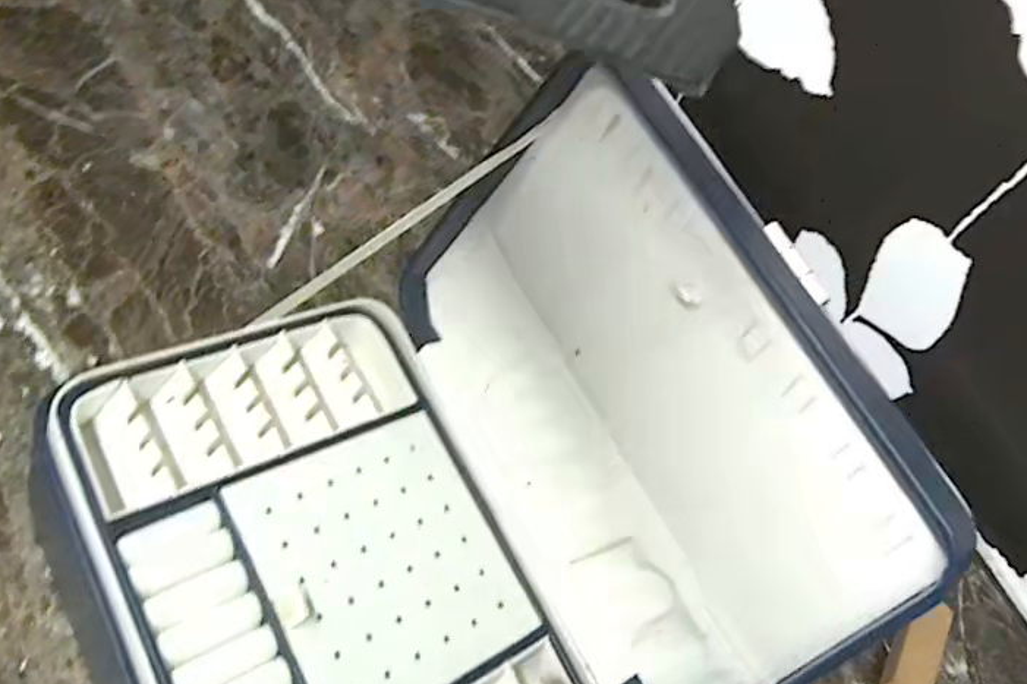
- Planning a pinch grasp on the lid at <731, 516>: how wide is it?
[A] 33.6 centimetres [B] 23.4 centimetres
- B
